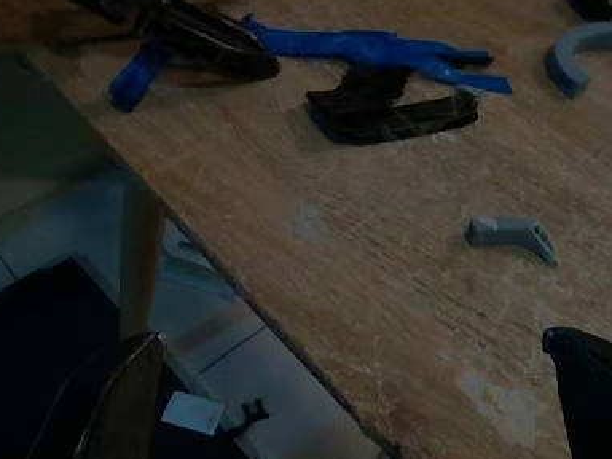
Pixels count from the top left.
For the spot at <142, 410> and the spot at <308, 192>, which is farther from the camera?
spot at <308, 192>

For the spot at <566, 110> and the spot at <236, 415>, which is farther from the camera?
spot at <236, 415>

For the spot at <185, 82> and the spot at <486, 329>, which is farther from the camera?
spot at <185, 82>

